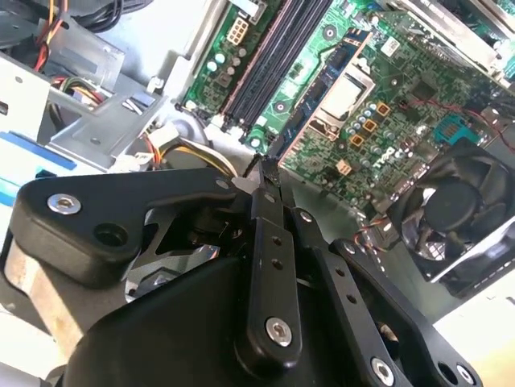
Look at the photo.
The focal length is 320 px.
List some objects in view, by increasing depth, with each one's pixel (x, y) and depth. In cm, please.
silver metal bracket: [103, 134], 20.5 cm
black cable: [54, 114], 21.2 cm
colored cable bundle: [52, 25], 22.6 cm
black cooling fan: [467, 193], 23.8 cm
colored cable bundle: [76, 84], 25.0 cm
black cable: [113, 16], 25.4 cm
black memory slot: [275, 60], 27.6 cm
green motherboard: [417, 97], 29.8 cm
colored cable bundle: [359, 234], 32.1 cm
colored cable bundle: [212, 157], 32.8 cm

